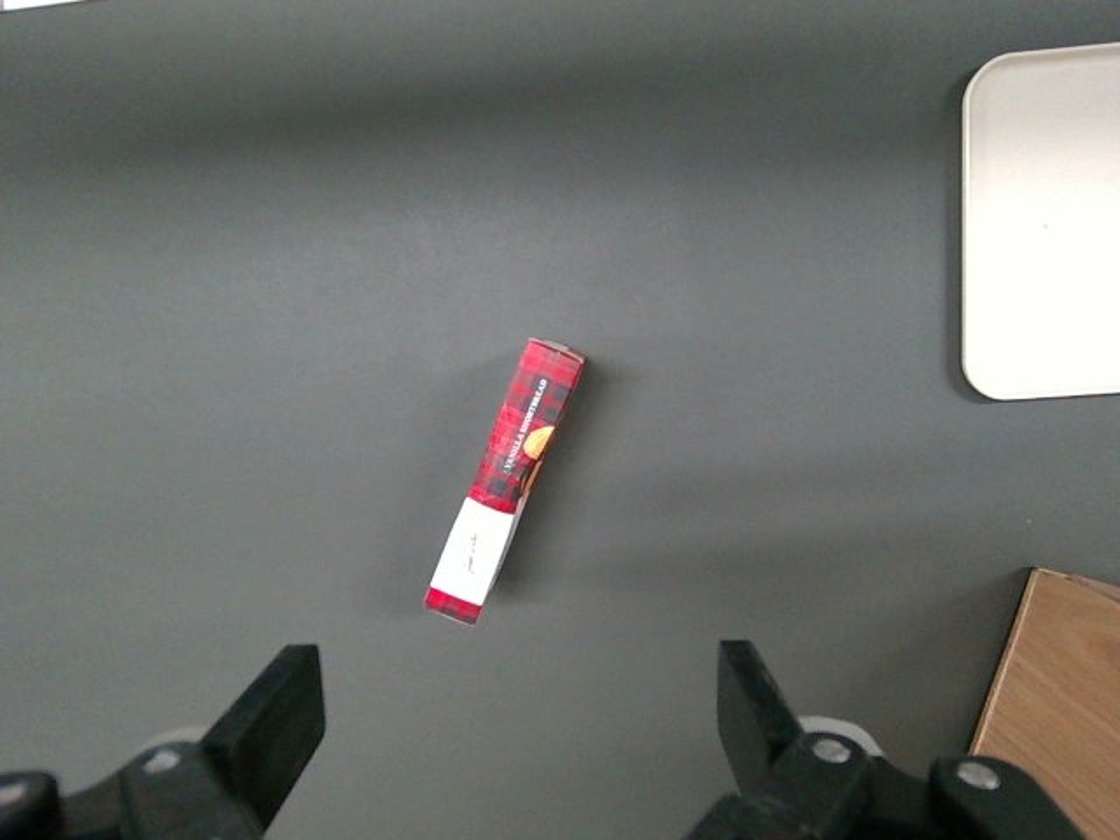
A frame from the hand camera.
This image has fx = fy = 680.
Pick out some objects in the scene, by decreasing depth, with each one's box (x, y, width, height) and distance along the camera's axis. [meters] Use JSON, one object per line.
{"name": "white plastic tray", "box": [962, 44, 158, 355], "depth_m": 0.514}
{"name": "brown wooden box", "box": [971, 569, 149, 271], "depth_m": 0.501}
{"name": "red plaid box", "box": [425, 340, 159, 285], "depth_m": 0.495}

